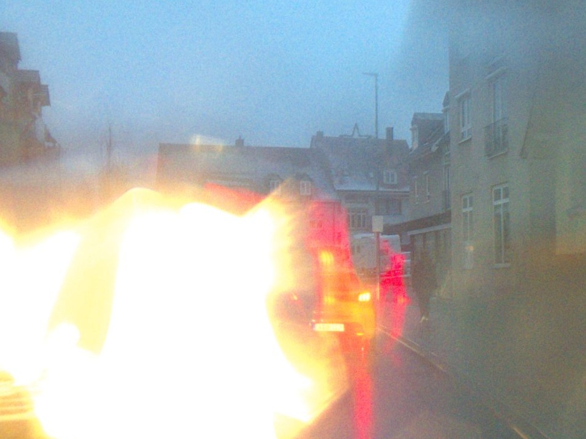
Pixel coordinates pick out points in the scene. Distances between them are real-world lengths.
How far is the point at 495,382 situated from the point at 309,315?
15.2ft

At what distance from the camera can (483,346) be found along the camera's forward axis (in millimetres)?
16636

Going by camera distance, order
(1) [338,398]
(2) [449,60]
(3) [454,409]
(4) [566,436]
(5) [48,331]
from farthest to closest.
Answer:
(2) [449,60] > (1) [338,398] > (3) [454,409] > (5) [48,331] > (4) [566,436]

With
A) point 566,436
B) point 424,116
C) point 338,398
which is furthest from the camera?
point 424,116

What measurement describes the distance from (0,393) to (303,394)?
7.72 metres

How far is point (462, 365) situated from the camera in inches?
551

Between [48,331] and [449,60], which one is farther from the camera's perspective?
[449,60]

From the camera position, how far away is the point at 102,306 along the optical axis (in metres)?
9.74

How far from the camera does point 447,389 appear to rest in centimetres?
1160

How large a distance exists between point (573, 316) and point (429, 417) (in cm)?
821

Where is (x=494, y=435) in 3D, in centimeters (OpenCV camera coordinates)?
(177, 182, 841)

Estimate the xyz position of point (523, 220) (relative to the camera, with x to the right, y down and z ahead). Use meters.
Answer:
(6.75, 0.01, 28.11)

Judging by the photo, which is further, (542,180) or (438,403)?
(542,180)

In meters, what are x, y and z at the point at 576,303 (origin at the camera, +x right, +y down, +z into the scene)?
(5.09, 1.43, 17.11)

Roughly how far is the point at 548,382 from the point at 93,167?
39.3 meters

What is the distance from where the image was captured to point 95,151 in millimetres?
48385

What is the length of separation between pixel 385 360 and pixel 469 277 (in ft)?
60.0

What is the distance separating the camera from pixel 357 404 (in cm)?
1563

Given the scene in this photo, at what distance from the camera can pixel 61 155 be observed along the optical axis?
55.7 m

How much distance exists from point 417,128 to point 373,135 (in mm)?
19128

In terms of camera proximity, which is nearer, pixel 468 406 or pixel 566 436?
pixel 566 436

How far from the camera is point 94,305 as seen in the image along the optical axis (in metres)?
9.68

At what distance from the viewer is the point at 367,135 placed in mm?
37634
